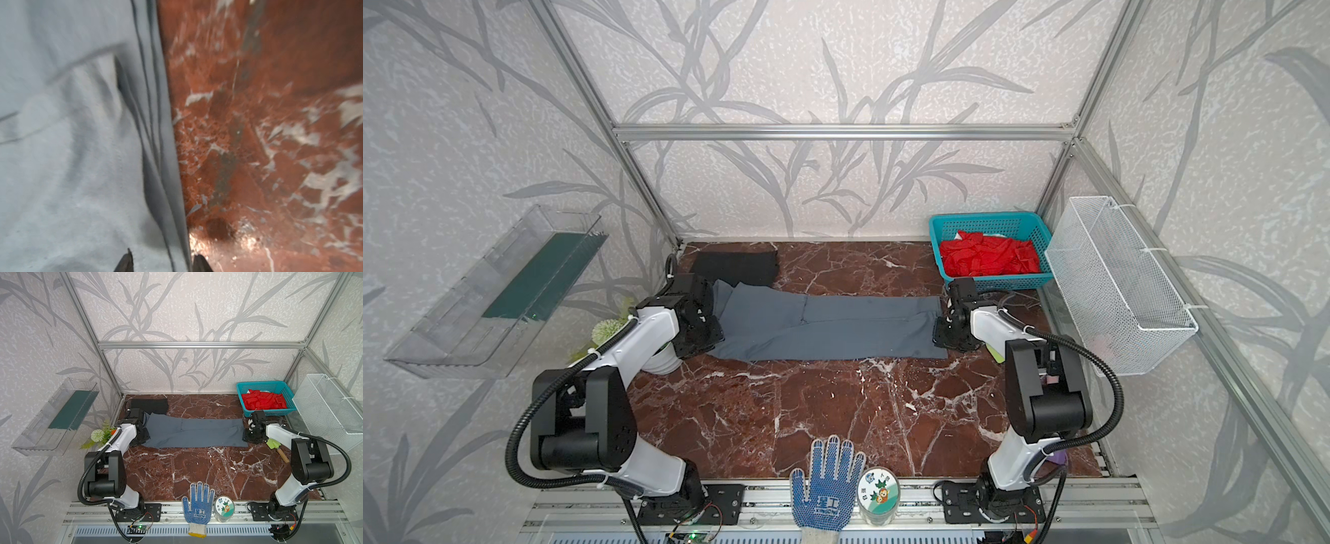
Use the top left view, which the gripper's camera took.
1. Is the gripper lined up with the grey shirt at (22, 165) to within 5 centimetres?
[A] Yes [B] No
B
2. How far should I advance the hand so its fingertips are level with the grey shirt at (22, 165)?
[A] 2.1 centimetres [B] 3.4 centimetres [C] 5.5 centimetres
B
